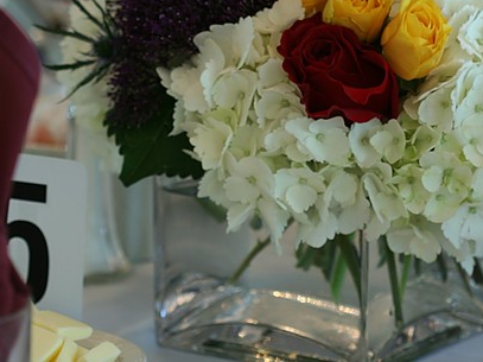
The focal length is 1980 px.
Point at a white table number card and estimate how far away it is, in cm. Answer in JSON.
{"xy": [49, 230], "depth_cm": 97.0}
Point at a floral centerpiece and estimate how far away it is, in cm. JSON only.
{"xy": [358, 42], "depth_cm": 89.5}
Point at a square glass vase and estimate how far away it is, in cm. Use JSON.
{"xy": [304, 292], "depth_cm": 97.3}
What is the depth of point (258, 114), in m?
0.899
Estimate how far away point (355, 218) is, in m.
0.901
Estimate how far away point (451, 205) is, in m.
0.902
